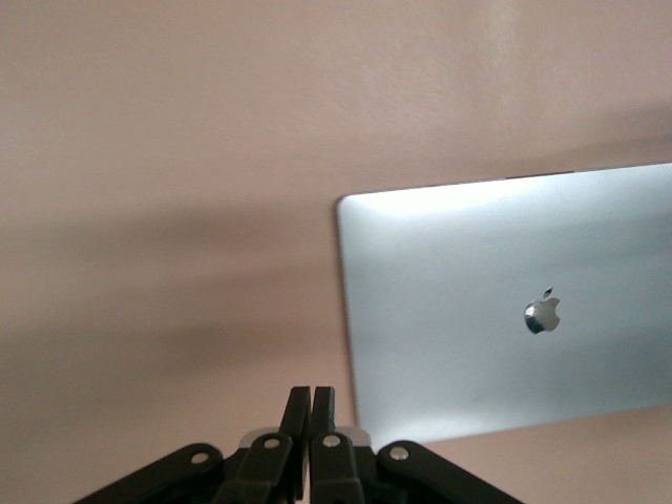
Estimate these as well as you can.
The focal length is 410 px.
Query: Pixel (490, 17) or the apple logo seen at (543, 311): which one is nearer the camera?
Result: pixel (490, 17)
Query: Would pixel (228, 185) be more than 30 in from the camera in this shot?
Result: no
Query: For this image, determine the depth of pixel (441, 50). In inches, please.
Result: ~10.8 in
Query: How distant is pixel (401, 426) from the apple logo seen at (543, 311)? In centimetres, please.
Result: ~14.9 cm
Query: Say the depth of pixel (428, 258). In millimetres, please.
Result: ~304 mm
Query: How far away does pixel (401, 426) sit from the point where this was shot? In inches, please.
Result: ~13.3 in
